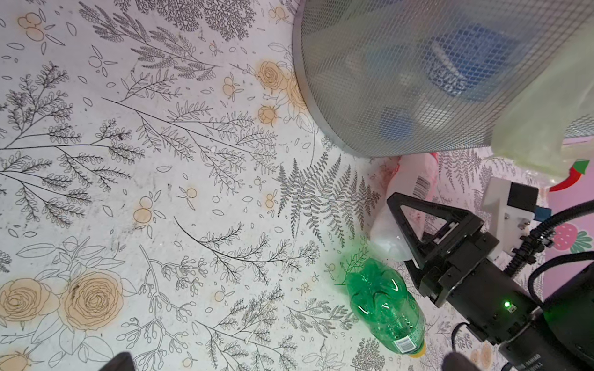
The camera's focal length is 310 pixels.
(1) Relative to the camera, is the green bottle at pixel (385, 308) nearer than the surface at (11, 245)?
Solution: no
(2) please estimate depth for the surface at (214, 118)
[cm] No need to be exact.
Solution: 29 centimeters
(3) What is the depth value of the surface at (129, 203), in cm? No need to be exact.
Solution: 24 centimeters
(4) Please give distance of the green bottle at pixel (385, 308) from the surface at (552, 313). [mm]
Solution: 131 millimeters
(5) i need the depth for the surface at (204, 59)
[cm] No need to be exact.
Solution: 29 centimeters
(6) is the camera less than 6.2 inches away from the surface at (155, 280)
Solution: no
